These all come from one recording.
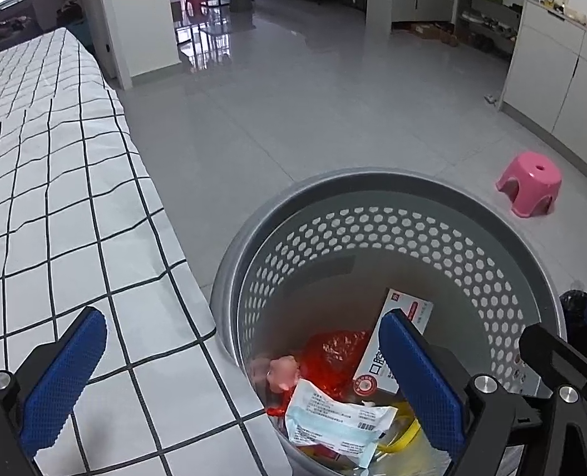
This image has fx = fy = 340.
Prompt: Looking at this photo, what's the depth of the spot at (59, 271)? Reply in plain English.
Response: Close to 18.0 centimeters.

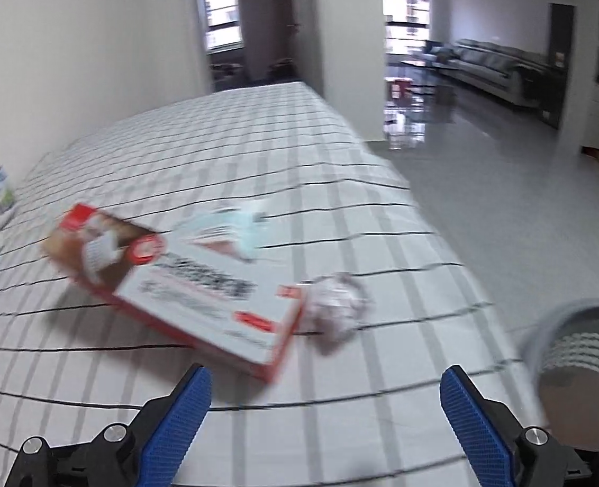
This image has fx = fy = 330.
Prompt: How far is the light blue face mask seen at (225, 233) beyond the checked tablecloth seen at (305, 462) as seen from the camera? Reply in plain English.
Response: The light blue face mask seen at (225, 233) is farther by 10.2 centimeters.

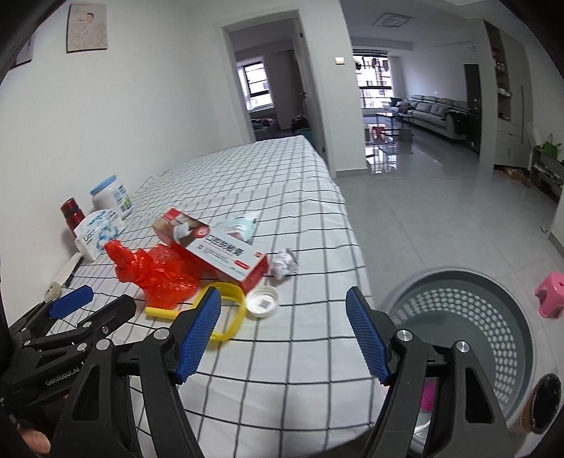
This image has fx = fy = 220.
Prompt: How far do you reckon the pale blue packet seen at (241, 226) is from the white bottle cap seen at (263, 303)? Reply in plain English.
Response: I'd say 13.6 centimeters.

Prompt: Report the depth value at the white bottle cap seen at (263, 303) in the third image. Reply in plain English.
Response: It's 25.2 centimeters away.

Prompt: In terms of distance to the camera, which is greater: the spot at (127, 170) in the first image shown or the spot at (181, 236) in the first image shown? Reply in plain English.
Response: Probably the spot at (181, 236) in the first image shown.

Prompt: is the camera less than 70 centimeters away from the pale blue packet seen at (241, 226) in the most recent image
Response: Yep.

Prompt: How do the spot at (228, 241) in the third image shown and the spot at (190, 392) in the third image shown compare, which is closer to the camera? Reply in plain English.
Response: The spot at (190, 392) in the third image shown is the nearer one.

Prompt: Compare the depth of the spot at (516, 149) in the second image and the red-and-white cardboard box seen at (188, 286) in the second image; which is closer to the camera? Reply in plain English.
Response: It's the red-and-white cardboard box seen at (188, 286) in the second image.

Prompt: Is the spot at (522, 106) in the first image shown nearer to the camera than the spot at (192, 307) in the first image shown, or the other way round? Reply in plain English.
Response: Pretty sure it's the spot at (192, 307) in the first image shown.

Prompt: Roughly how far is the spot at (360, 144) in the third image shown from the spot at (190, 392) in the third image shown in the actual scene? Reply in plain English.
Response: Looks like 244.7 centimeters.

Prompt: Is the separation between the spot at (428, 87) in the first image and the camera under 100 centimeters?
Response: Nope.

